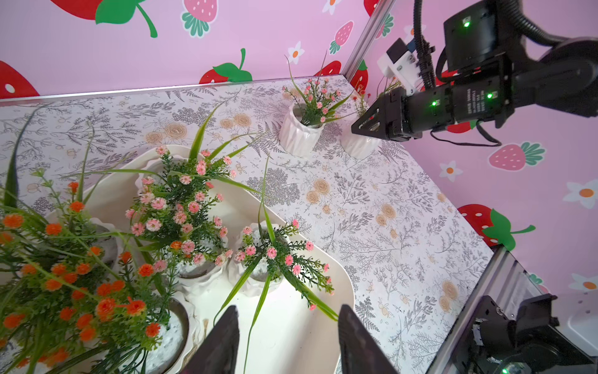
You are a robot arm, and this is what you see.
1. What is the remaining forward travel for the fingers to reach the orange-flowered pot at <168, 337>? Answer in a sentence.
The remaining forward travel before the fingers are even with the orange-flowered pot at <168, 337> is 0.070 meters.
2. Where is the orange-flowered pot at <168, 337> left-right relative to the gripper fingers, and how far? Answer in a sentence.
For the fingers to line up with the orange-flowered pot at <168, 337>, the hand should shift 0.129 meters to the left.
